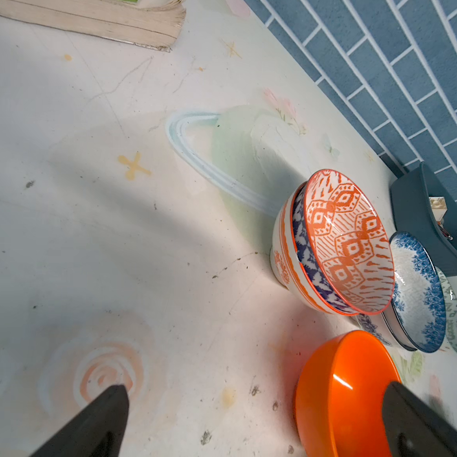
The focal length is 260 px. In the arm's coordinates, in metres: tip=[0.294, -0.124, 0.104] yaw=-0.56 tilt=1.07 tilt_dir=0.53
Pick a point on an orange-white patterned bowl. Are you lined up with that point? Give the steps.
Orange-white patterned bowl: at (345, 243)
Going straight down, the gripper lands at: (152, 378)
Gap right in the picture ≈ 0.162 m
Gap up in the picture ≈ 0.112 m
Picture right, in the arm's axes = (cos(yaw), sin(yaw)) = (cos(-0.56), sin(-0.56)) = (0.847, -0.531)
Picture up, in the arm's axes = (-sin(yaw), cos(yaw)) = (0.531, 0.847)
Move = gap right * picture right + gap up * picture up = 0.162 * (0.847, -0.531) + 0.112 * (0.531, 0.847) = (0.197, 0.009) m
Goal = tip + move = (0.294, -0.124) + (0.197, 0.009) = (0.491, -0.115) m
Distance to move = sqrt(0.197^2 + 0.009^2) = 0.197 m
Lined up (within 0.02 m)? 0.197 >= 0.02, so no
